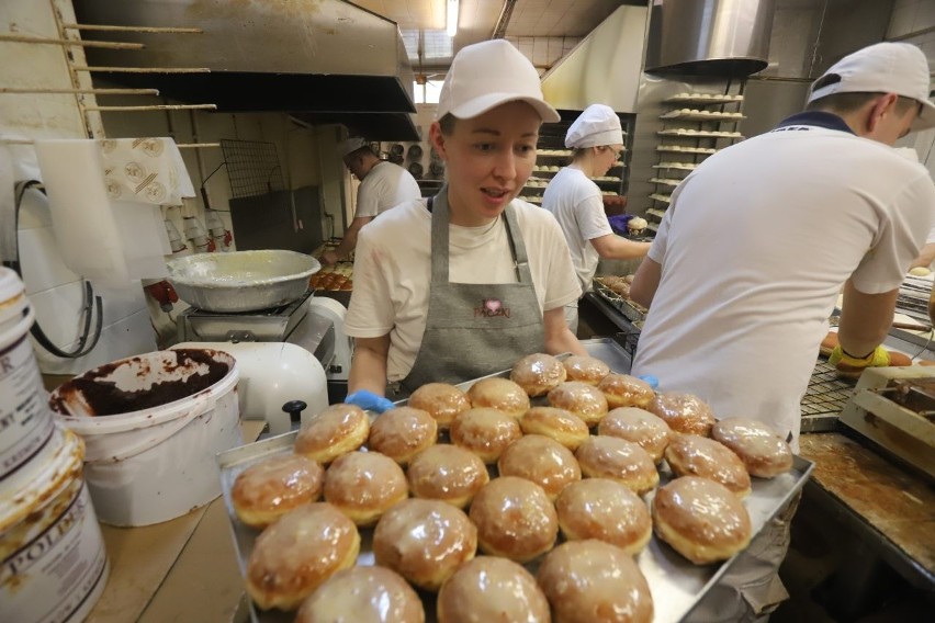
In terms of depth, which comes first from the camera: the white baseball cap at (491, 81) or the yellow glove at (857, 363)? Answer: the white baseball cap
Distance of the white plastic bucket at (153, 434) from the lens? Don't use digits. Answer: six hundred seventy-four millimetres
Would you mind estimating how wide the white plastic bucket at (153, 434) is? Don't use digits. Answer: two hundred seventy-nine millimetres
